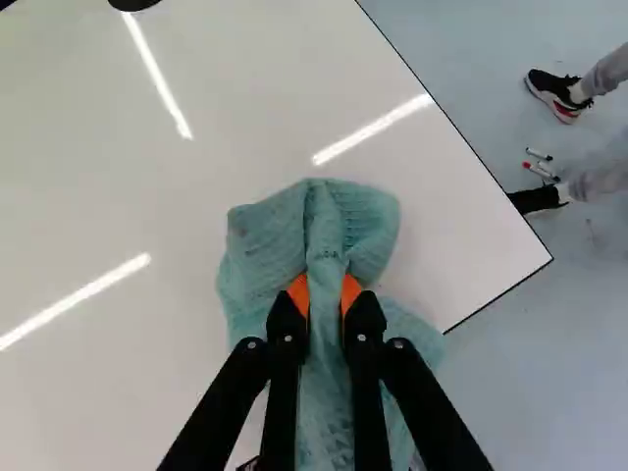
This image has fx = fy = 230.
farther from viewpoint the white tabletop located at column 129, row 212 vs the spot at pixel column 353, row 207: white tabletop located at column 129, row 212
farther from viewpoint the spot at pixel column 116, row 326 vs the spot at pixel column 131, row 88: spot at pixel column 131, row 88
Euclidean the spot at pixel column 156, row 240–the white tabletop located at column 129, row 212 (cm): 4.1
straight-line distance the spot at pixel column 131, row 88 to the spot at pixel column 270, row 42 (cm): 15.4
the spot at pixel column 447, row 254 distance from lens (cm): 21.6
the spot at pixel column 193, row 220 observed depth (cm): 22.3
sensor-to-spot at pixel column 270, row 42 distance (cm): 24.7
